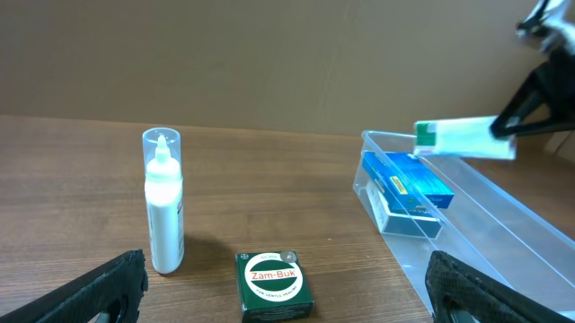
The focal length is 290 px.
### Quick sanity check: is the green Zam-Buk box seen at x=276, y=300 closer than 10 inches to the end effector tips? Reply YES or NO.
YES

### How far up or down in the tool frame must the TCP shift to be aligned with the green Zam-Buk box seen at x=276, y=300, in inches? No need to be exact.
6 inches down

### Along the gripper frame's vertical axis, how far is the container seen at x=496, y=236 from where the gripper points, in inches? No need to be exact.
7 inches down

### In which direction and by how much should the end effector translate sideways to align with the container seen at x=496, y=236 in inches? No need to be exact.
10 inches right

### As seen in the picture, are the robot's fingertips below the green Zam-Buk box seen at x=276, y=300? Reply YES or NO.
NO

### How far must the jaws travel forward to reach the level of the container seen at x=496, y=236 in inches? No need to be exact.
approximately 8 inches

